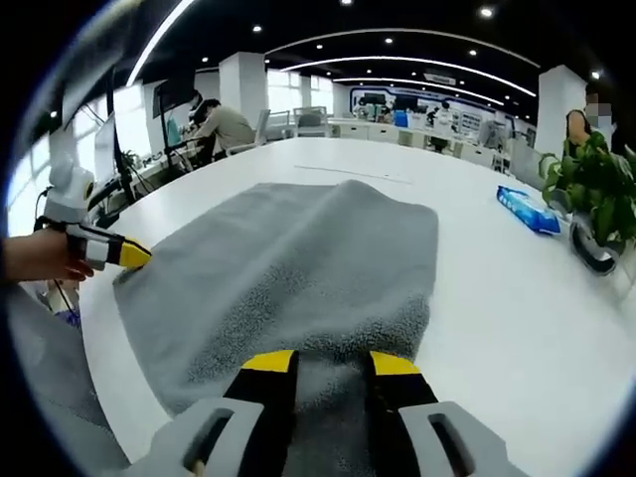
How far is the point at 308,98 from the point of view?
4599 mm

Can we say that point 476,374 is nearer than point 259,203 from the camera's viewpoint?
Yes

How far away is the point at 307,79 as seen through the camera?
429.5 centimetres

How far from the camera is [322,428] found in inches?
3.20

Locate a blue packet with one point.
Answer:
(530, 209)

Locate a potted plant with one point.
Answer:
[596,179]

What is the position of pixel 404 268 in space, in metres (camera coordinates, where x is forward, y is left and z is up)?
(0.171, -0.066, -0.012)

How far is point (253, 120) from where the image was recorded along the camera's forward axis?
3217mm

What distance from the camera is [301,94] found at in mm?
4379

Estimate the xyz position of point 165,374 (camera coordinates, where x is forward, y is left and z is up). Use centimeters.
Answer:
(9.4, 11.1, -8.2)

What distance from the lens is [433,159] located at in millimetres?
667

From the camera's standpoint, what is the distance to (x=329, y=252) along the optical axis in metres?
0.186

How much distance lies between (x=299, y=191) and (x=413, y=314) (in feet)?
0.851

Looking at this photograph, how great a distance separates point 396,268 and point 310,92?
6.299 meters

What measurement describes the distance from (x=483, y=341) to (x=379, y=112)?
5718 mm

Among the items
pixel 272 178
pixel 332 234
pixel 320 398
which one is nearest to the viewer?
pixel 320 398

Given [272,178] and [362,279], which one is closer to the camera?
[362,279]

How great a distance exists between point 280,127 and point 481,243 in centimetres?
281.1

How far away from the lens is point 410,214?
0.253 metres
